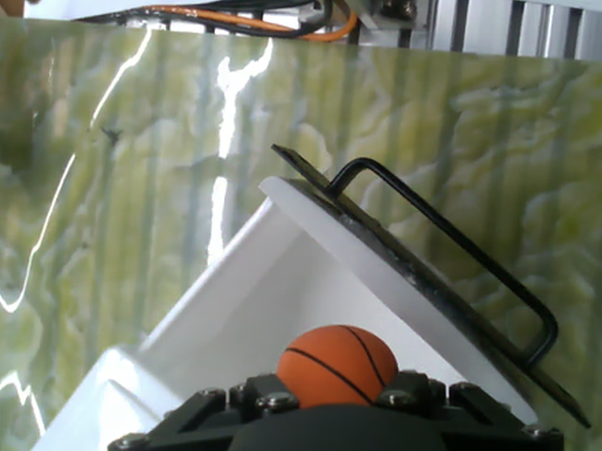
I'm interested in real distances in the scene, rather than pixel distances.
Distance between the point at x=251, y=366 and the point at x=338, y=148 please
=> 179 millimeters.
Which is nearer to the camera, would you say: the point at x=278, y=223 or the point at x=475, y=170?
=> The point at x=278, y=223.
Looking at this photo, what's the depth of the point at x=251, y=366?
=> 402 millimeters.
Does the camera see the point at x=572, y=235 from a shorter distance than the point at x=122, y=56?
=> Yes.
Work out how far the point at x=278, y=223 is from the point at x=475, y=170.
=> 184 millimeters.
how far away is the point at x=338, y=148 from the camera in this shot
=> 477 millimeters.
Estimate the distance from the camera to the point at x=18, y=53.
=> 535 millimeters.
